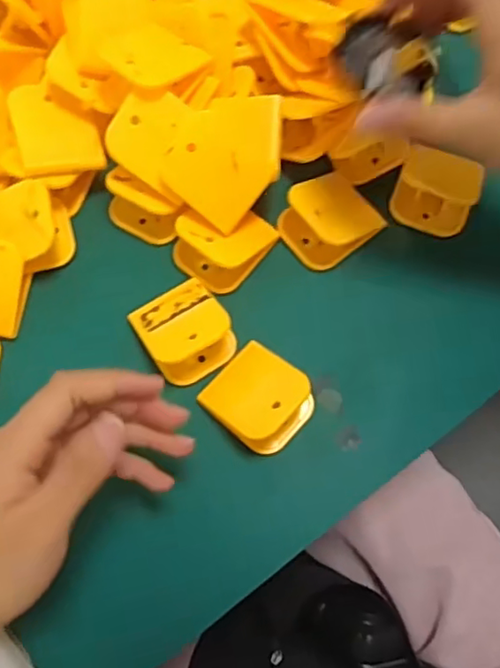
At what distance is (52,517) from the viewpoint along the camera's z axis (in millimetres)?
238

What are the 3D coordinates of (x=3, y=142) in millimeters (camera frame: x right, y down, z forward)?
(-151, -115, 374)

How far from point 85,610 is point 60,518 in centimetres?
9.9

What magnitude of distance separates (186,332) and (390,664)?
1.013 feet

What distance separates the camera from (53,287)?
0.373m

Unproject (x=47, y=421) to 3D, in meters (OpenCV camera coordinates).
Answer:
(-0.088, 0.038, 0.256)

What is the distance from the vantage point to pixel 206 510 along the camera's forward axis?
0.334 metres

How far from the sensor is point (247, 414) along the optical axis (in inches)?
12.86

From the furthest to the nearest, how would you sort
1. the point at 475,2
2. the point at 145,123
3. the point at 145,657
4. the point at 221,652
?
the point at 221,652
the point at 145,123
the point at 145,657
the point at 475,2

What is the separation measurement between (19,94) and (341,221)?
8.07 inches

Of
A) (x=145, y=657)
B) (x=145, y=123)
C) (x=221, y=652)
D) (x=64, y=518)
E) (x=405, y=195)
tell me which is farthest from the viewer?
(x=221, y=652)

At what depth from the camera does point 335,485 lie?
1.100ft

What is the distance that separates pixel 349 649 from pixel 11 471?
30.2 cm

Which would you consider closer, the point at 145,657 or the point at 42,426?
the point at 42,426

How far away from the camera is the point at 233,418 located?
1.077 feet

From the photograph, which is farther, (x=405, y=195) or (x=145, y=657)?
(x=405, y=195)

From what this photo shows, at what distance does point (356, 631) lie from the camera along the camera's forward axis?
1.410 feet

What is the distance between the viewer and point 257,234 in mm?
372

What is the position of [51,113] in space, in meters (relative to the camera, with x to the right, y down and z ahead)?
(-0.120, -0.131, 0.372)

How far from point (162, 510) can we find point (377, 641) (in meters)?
0.211

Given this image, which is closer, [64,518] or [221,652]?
[64,518]

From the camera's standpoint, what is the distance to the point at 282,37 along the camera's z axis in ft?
1.241

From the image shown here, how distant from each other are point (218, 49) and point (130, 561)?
0.988ft
